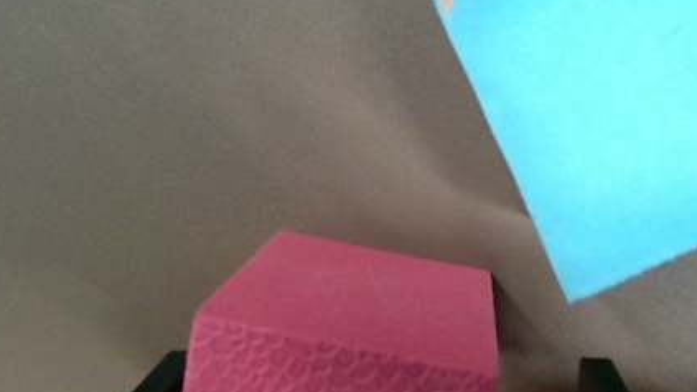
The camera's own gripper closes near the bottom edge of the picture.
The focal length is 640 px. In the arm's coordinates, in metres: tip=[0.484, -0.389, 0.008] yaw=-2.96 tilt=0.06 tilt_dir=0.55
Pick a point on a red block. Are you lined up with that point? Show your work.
Red block: at (345, 369)
Going straight down, the gripper lands at: (391, 388)
Gap right in the image ≈ -0.004 m
Gap up in the image ≈ 0.024 m
Image right, in the arm's axes = (cos(yaw), sin(yaw)) = (cos(-2.96), sin(-2.96)) = (-0.984, -0.181)
Image up, in the arm's axes = (-sin(yaw), cos(yaw)) = (0.181, -0.984)
Move = gap right × image right + gap up × image up = -0.004 × (-0.984, -0.181) + 0.024 × (0.181, -0.984) = (0.008, -0.023) m
Goal = tip + move = (0.484, -0.389) + (0.008, -0.023) = (0.492, -0.412) m
Distance to move = √(0.008² + (-0.023)²) = 0.024 m
Lined up (within 0.02 m)? 0.024 ≥ 0.02, so no
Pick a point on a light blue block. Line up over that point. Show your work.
Light blue block: at (648, 53)
Going straight down, the gripper lands at: (391, 388)
Gap right in the image ≈ 0.051 m
Gap up in the image ≈ 0.083 m
Image right, in the arm's axes = (cos(yaw), sin(yaw)) = (cos(-2.96), sin(-2.96)) = (-0.984, -0.181)
Image up, in the arm's axes = (-sin(yaw), cos(yaw)) = (0.181, -0.984)
Move = gap right × image right + gap up × image up = 0.051 × (-0.984, -0.181) + 0.083 × (0.181, -0.984) = (-0.035, -0.091) m
Goal = tip + move = (0.484, -0.389) + (-0.035, -0.091) = (0.449, -0.480) m
Distance to move = √((-0.035)² + (-0.091)²) = 0.097 m
Lined up already (within 0.02 m)? 0.097 ≥ 0.02, so no
